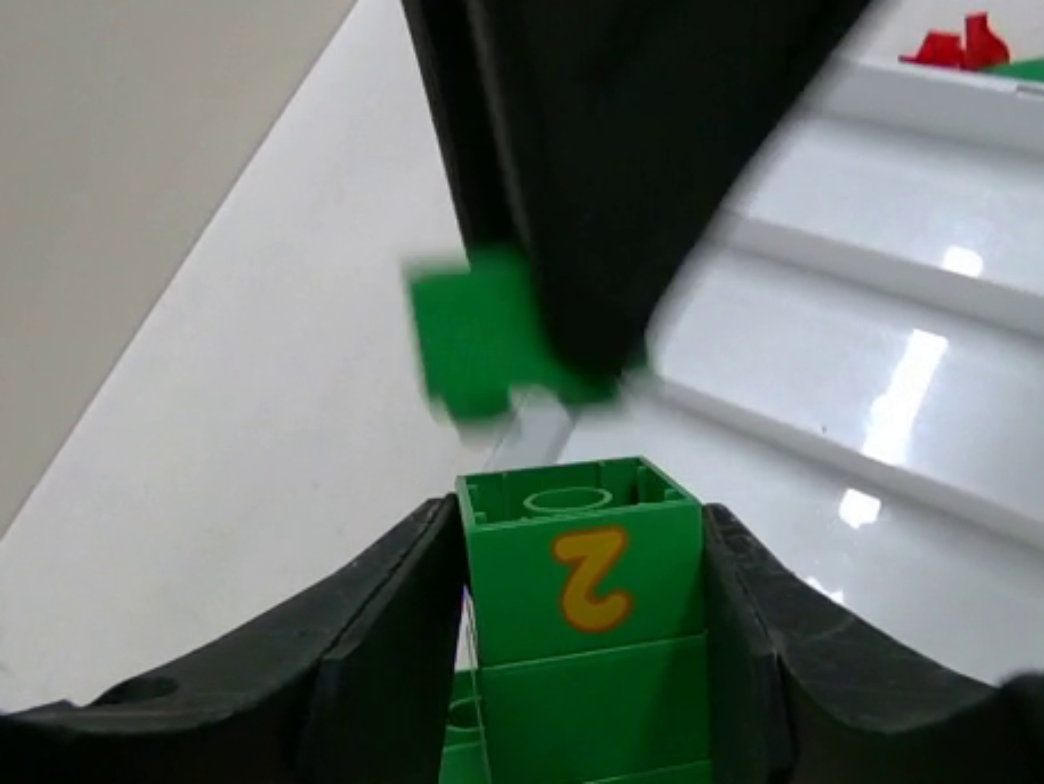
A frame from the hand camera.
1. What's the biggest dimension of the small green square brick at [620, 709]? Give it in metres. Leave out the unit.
0.031
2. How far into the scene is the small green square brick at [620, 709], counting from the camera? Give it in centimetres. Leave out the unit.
12.4
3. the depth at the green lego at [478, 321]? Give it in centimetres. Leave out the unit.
11.4
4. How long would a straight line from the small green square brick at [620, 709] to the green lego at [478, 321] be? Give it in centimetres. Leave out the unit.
5.7
